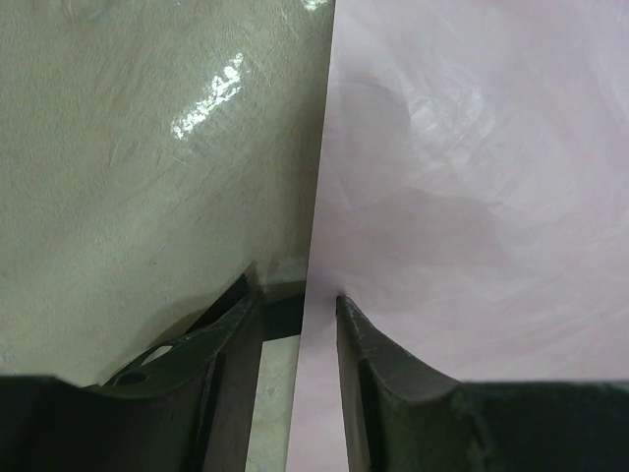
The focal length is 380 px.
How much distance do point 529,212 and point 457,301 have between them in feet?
0.15

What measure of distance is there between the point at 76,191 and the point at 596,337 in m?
0.23

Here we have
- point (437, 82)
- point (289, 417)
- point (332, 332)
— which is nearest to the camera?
point (437, 82)

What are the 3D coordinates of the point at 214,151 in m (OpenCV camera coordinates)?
(-0.039, -0.032, 0.139)

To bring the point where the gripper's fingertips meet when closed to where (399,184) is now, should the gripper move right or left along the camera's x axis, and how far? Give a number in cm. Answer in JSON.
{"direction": "right", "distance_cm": 3.8}

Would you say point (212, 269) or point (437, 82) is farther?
point (212, 269)

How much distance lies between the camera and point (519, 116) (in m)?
0.13

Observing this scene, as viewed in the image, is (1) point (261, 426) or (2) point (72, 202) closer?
(2) point (72, 202)

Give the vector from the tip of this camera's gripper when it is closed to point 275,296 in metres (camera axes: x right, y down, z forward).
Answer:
(-0.011, 0.000, 0.018)

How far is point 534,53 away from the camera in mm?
125

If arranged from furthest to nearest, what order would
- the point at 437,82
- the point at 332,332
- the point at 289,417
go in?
the point at 289,417 > the point at 332,332 > the point at 437,82

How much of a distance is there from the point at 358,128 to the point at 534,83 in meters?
0.06

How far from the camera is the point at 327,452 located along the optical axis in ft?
0.69

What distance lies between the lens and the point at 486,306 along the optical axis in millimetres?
169

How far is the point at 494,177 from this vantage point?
14.3cm

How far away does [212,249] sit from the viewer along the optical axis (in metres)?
0.16

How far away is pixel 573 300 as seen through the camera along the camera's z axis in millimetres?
168

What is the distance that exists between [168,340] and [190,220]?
2.44 inches

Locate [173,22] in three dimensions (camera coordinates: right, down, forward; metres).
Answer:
(-0.047, -0.069, 0.121)

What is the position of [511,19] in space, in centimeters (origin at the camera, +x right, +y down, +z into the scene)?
(6.1, -7.0, 12.1)

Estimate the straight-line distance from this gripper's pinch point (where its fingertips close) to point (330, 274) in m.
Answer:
0.02

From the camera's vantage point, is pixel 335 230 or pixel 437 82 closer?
pixel 437 82

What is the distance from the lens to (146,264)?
15.9 centimetres

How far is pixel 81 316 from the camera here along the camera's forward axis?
17.1 cm

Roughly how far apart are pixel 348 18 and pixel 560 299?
0.14 meters

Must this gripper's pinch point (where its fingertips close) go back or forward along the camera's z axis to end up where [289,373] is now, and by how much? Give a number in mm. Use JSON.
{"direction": "forward", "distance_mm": 37}

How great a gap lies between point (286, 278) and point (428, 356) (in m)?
0.08
